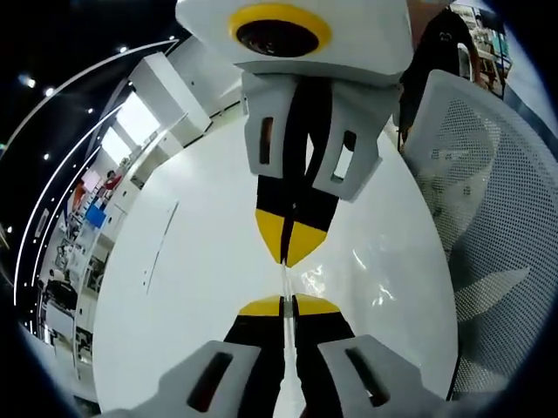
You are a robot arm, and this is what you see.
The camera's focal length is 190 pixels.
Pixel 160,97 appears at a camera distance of 274.4 cm.
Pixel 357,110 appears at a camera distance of 7.4 cm.
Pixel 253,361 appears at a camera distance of 4.5 cm.
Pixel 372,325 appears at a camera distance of 15.2 cm.
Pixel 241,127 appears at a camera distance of 63.2 cm.
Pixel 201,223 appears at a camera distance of 38.0 cm.
